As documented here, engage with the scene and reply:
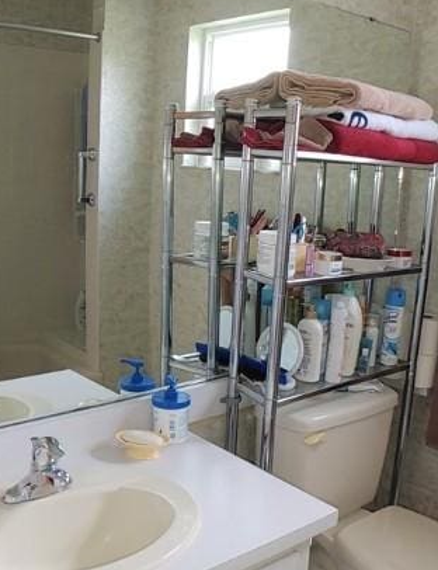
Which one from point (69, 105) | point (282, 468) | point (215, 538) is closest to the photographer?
point (215, 538)

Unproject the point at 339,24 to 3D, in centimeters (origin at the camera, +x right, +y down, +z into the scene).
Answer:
(34, -73, 219)

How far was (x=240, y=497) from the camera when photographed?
4.96 feet

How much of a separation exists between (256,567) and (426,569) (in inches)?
27.0

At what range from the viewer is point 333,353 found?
6.65 feet

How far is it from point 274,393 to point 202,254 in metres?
0.40

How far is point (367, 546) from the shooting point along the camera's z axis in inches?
75.4

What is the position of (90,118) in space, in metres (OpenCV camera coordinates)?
(-0.28, -0.36, 1.70)

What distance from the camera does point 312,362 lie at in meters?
2.01

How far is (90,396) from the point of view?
1.76 metres

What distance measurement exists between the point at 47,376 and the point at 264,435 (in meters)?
0.57

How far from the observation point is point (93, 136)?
1.71 meters

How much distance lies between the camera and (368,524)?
2033 mm

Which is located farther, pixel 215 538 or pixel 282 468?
pixel 282 468

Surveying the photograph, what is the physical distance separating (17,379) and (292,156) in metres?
0.79

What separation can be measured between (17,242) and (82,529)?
0.62 metres

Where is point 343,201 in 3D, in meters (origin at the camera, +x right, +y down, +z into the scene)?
(0.38, -0.25, 2.27)

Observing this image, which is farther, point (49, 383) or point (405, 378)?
point (405, 378)

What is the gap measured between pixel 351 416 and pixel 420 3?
1.31 m

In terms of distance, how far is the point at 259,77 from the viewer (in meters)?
1.93

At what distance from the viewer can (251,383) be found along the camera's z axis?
1.94 m

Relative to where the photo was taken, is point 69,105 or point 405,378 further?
point 405,378

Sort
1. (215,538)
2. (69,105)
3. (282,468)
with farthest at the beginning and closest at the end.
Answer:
(282,468) > (69,105) > (215,538)
